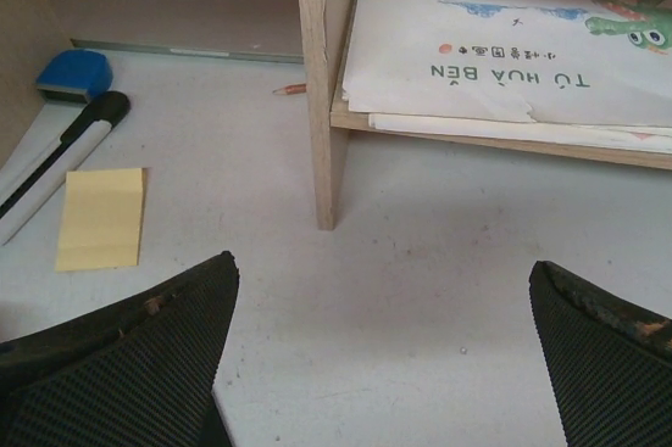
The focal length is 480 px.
The spiral notebook at (492, 21) lies roughly 19.0 centimeters from the fingertips.
